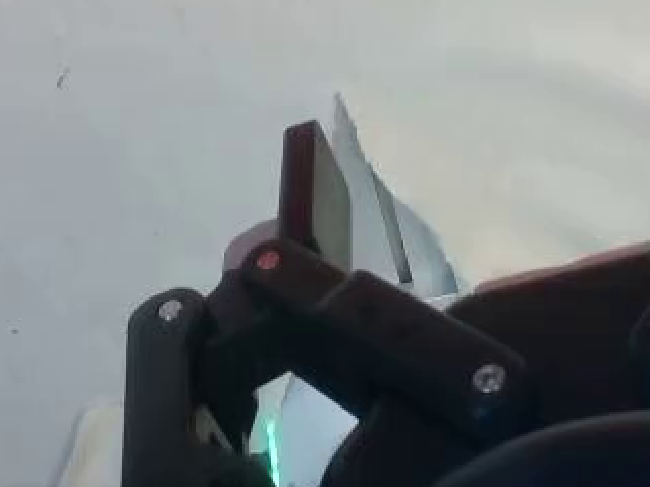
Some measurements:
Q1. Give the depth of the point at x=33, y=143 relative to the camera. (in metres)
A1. 0.733 metres

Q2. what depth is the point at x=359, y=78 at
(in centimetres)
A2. 71.5 centimetres

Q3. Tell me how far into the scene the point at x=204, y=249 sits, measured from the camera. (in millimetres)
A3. 797 millimetres

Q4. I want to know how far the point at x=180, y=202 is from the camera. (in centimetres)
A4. 77.0 centimetres

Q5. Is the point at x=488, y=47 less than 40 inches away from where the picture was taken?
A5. yep

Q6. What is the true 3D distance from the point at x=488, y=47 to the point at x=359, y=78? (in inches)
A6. 3.0 inches

